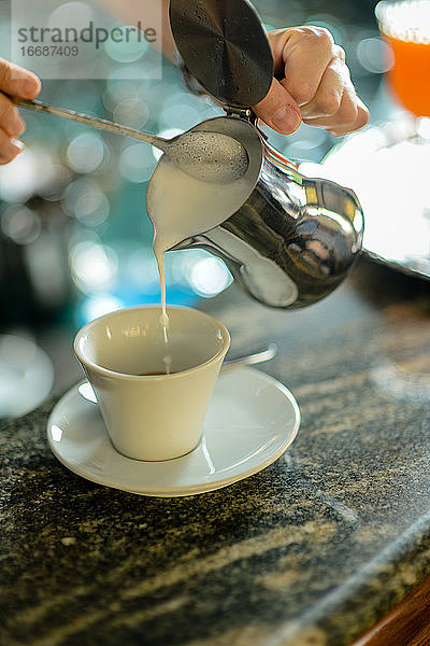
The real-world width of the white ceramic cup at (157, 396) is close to 87 mm.
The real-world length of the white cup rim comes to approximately 87 mm.
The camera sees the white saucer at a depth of 596 mm.
